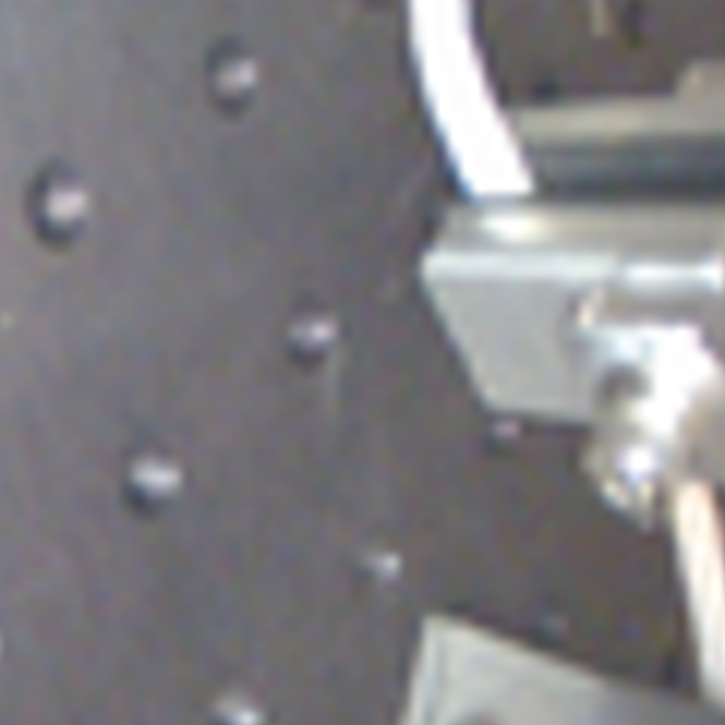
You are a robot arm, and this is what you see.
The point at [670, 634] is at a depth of 20.1 centimeters.
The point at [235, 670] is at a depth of 14.4 centimeters.
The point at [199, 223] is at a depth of 13.8 centimeters.
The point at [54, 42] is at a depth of 12.5 centimeters.
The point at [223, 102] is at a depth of 14.3 centimeters.
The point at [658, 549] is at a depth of 19.8 centimeters.
